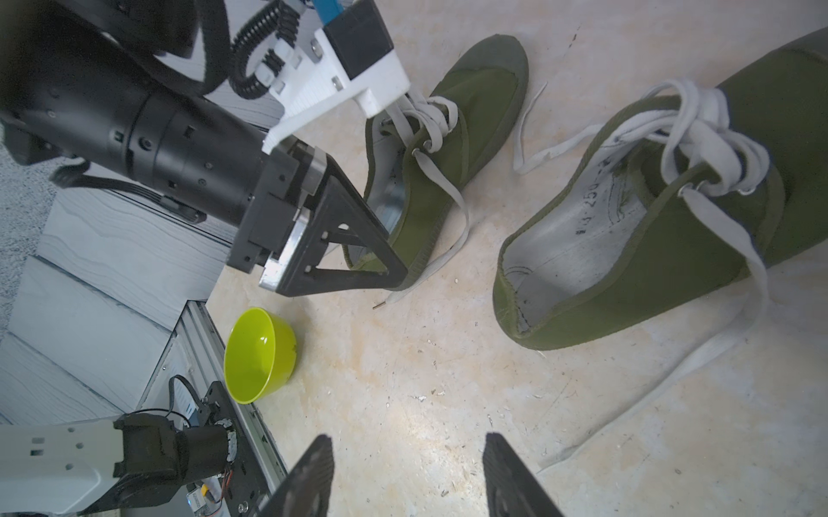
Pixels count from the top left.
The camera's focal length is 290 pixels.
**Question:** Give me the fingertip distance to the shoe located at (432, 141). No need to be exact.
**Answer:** 22 cm.

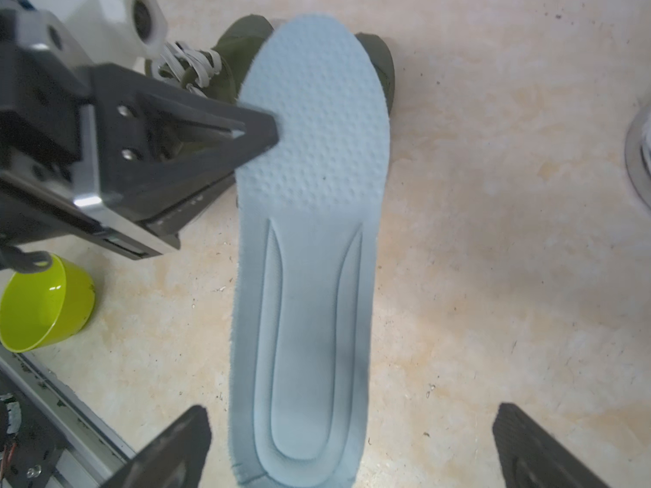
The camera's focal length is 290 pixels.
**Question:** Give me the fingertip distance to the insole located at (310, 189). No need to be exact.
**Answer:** 9 cm.

